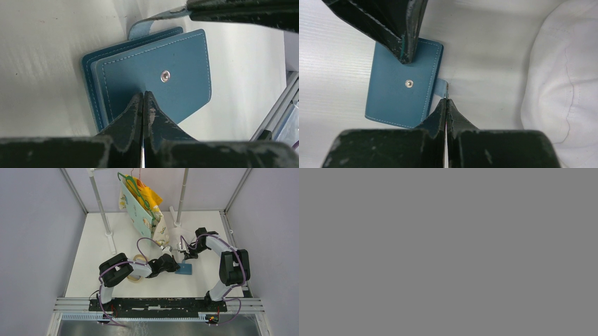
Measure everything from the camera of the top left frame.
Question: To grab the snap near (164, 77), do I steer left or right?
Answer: right

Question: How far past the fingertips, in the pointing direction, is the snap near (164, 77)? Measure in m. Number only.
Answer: 0.018

